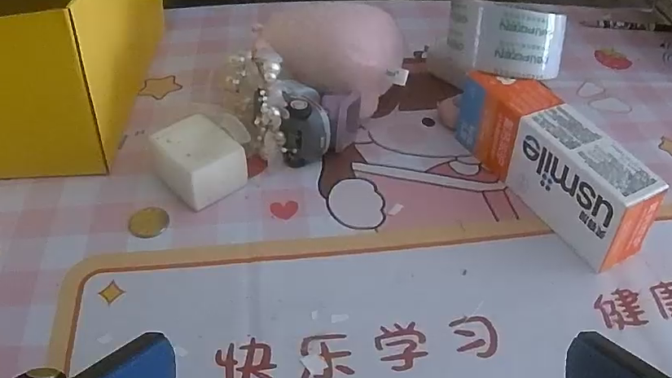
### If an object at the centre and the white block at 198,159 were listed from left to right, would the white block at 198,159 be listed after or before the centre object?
before

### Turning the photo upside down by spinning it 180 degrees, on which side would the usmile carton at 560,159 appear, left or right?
left

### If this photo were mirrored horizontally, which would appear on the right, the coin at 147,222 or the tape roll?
the coin

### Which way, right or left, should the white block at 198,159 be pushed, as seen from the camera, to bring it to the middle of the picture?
right

